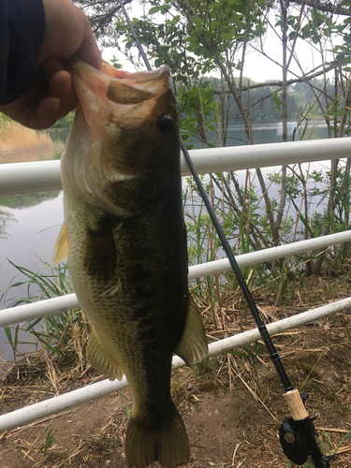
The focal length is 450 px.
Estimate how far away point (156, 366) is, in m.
0.65
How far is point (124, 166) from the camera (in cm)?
59.4
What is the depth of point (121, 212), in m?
0.59
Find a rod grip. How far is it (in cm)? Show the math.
Pixel: (296, 405)
Endpoints: (289, 391), (300, 419)
Span in pixels = √((300 - 289)² + (419 - 391)²) = 30 px
True span ≈ 5.0 cm
Depth = focal length · true span / span in pixels = 450 · 5.0 / 30 = 75.0 cm
